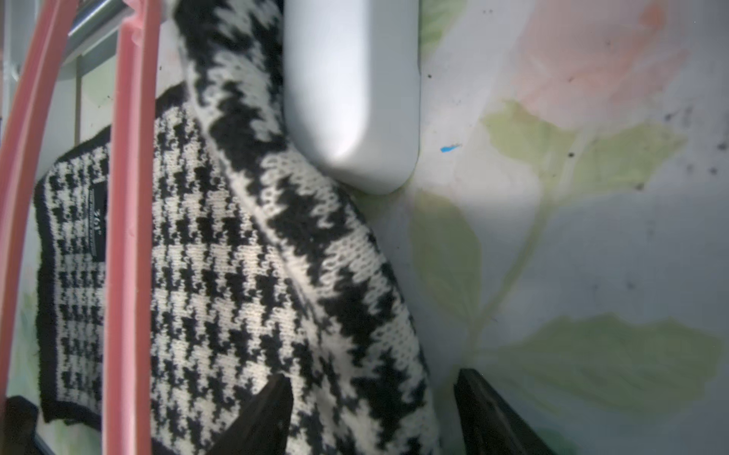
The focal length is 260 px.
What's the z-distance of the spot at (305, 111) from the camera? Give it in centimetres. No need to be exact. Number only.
8

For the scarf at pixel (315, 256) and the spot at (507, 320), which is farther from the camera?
spot at (507, 320)

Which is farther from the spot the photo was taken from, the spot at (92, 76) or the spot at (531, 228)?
spot at (92, 76)

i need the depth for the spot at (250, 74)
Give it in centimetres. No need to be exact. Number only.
7

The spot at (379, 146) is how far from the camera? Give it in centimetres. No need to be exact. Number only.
8

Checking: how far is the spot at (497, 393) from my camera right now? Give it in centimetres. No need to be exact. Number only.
7

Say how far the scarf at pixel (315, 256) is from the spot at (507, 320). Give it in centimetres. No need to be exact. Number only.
7

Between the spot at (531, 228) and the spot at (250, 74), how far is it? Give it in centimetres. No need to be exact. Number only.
10

